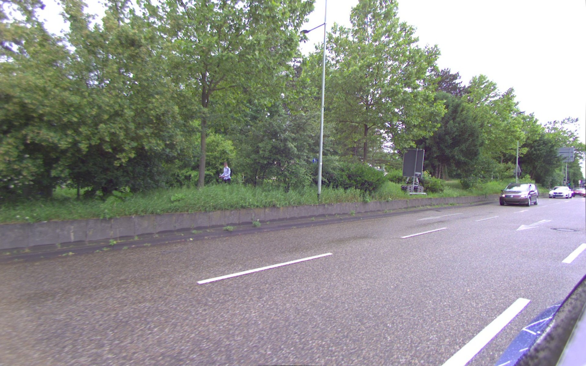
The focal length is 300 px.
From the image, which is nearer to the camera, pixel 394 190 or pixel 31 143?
pixel 31 143

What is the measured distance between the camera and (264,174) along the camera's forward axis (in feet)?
41.9

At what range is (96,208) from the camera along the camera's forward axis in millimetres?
7220

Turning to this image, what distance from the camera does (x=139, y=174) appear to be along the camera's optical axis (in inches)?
349

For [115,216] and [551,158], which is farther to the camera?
[551,158]

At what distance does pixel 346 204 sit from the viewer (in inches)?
509

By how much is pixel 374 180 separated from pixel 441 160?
17.0m

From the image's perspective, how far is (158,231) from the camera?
25.9ft

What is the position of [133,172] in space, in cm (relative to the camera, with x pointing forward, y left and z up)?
(817, 419, 19)

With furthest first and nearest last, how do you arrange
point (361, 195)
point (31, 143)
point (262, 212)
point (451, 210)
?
point (451, 210) > point (361, 195) > point (262, 212) > point (31, 143)

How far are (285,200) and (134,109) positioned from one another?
555cm

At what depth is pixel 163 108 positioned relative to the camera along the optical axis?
23.7ft

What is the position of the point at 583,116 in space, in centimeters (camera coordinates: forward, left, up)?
(5406, -5245, 1089)

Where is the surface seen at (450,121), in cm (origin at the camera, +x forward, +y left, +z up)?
(2232, -1191, 409)

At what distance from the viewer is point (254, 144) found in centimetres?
1222

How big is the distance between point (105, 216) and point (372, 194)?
37.2 ft

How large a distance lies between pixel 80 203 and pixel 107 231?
116cm

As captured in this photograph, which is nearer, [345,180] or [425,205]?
[345,180]

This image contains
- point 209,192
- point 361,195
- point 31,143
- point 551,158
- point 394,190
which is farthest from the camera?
point 551,158

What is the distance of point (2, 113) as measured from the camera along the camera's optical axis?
5832 mm

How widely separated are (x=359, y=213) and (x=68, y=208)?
10.4m

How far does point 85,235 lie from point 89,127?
7.93ft

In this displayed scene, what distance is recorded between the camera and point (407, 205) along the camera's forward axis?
16283 millimetres
